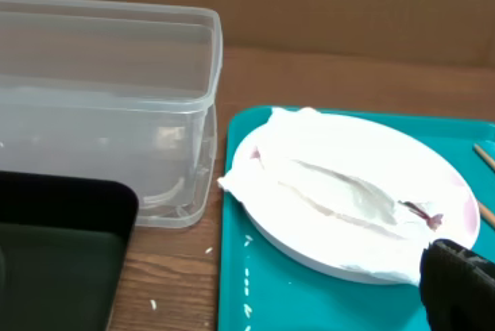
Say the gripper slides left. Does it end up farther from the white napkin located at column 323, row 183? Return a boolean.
True
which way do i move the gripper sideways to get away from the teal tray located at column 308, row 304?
left
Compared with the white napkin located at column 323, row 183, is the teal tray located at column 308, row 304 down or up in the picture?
down
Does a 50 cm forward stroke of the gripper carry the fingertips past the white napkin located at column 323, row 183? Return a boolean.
True
